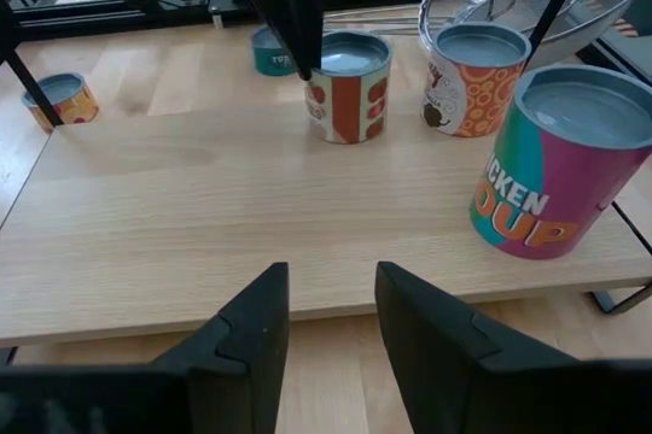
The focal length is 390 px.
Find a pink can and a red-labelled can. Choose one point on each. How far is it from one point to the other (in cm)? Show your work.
Pink can: pixel (562, 157), depth ≈ 17.4 cm
Red-labelled can: pixel (350, 87), depth ≈ 26.1 cm
Gap across the image ≈ 10.3 cm
Depth gap = 26.1 − 17.4 = 8.7 cm
Straight-line distance = √(gap across the image² + depth gap²) = √(10.3² + 8.7²) = 13.5 cm
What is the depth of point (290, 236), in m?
0.249
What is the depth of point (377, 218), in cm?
25.4
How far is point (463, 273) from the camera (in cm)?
22.5
